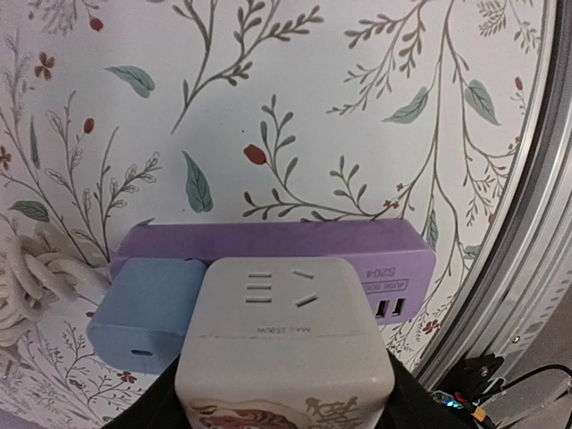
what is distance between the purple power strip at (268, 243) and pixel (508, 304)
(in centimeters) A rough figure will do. Approximately 23 cm.
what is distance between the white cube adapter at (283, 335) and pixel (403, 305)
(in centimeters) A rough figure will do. Approximately 10 cm.
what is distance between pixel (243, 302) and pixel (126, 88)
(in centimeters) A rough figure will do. Approximately 11 cm.
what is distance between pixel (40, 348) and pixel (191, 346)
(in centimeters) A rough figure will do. Approximately 25 cm.
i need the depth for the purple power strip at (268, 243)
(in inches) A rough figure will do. 5 in or so.
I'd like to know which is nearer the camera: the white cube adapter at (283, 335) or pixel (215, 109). The white cube adapter at (283, 335) sits closer.
